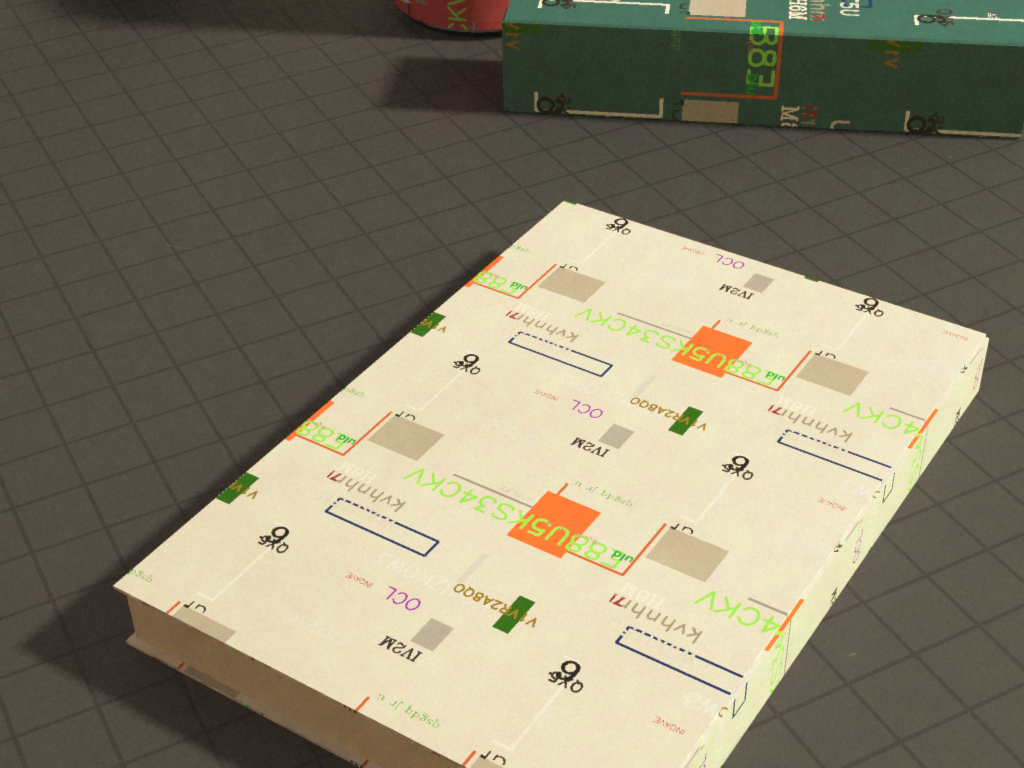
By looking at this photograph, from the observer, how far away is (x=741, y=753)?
1.186 feet

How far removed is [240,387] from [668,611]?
159 mm

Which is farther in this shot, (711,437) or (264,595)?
(711,437)

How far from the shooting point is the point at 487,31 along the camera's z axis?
2.095 ft

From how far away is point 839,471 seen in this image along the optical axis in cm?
40.6

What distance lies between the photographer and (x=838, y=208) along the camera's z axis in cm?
53.9

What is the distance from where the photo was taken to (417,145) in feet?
1.90

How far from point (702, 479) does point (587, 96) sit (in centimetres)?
22.2

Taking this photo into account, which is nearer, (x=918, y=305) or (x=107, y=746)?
(x=107, y=746)

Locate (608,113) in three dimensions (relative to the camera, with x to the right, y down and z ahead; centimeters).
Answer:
(3.5, -9.7, 58.9)

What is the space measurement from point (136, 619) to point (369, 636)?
0.06 metres

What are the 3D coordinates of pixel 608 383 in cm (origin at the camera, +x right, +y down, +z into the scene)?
(2.6, 0.0, 43.6)

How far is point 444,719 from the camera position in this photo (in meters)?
0.35

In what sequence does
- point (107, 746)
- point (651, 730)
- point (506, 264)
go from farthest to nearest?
point (506, 264)
point (107, 746)
point (651, 730)

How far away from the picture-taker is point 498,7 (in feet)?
2.08

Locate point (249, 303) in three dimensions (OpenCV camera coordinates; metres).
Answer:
(-0.080, -0.025, 0.502)

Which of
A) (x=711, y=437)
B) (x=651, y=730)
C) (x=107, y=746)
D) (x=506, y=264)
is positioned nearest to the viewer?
(x=651, y=730)

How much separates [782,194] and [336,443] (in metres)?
0.20

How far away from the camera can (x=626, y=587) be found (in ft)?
1.23

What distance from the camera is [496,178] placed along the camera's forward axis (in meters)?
0.56

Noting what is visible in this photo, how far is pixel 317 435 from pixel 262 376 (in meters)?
0.06

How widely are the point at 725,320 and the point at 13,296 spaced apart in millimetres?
220
